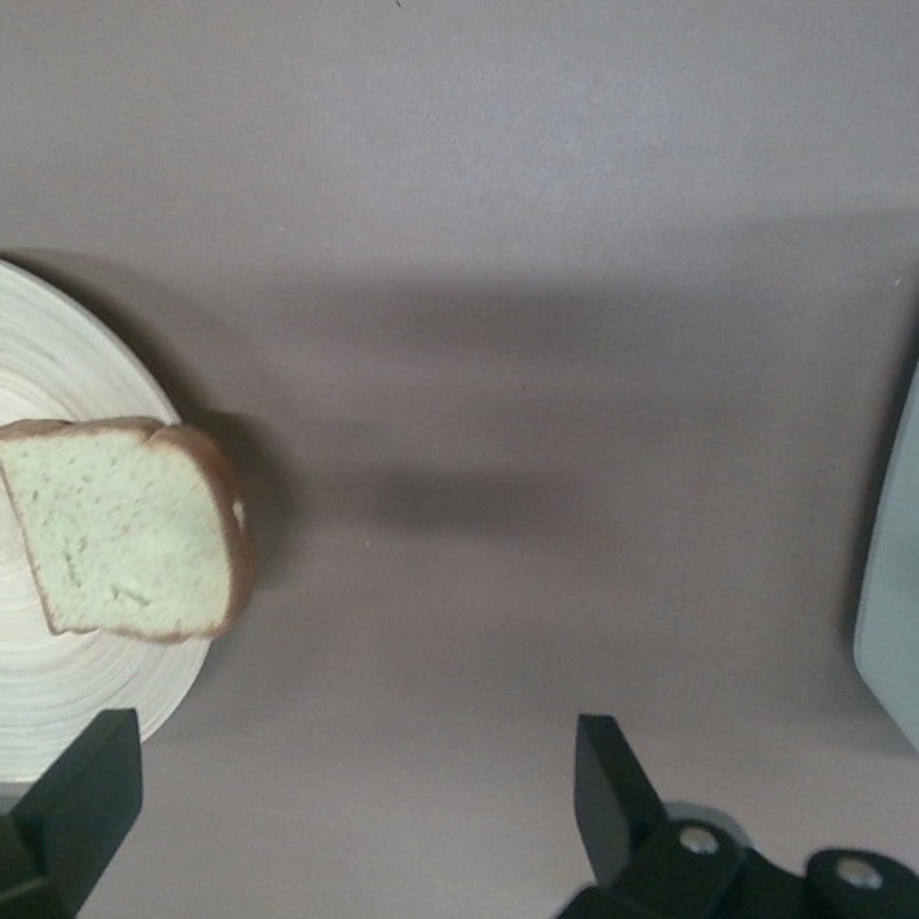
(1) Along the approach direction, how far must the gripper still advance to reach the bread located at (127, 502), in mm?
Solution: Around 189 mm forward.
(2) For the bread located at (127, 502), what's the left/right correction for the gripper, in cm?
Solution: I'd say 12.3 cm left.
